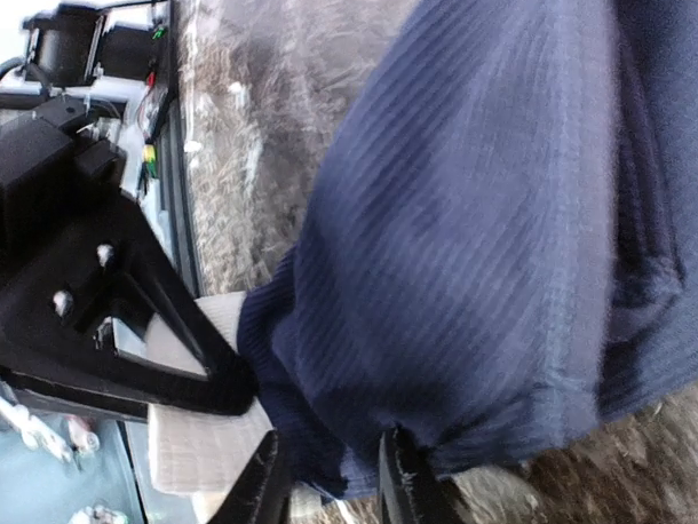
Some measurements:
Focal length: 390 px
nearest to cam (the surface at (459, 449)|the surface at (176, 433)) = surface at (459, 449)
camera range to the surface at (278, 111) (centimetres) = 15
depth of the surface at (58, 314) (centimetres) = 8
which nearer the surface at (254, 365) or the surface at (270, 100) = surface at (254, 365)
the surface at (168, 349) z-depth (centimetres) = 11
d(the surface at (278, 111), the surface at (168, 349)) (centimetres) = 10
